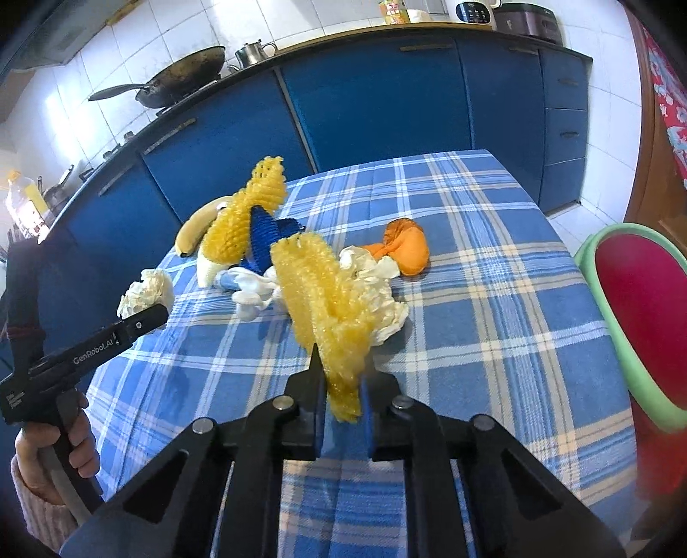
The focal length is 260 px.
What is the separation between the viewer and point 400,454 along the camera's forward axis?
62mm

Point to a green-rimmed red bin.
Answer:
[644, 309]

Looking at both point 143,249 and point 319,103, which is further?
point 143,249

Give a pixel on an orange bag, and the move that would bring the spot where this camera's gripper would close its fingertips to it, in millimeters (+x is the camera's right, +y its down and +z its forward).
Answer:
(408,250), offset (49, -62, 62)

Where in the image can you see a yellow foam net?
(326, 309)

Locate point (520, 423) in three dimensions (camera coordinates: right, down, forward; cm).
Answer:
(9.6, 7.5, 10.3)

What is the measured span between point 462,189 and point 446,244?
0.100 m

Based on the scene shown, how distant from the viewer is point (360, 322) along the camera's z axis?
9.1 centimetres

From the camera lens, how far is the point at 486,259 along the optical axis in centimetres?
18.5

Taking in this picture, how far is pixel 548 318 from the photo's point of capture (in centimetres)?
13.5

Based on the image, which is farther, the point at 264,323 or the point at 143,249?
the point at 143,249

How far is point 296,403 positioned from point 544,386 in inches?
5.39

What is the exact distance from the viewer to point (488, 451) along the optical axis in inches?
2.03

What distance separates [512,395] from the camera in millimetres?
115

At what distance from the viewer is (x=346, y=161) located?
23.79 inches

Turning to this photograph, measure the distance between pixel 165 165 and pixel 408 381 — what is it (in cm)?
67.2

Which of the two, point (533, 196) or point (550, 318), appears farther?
point (533, 196)

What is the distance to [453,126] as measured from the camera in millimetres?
585

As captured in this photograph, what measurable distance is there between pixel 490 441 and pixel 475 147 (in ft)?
2.684

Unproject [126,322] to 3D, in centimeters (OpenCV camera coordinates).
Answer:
(-16.2, 2.9, 14.8)
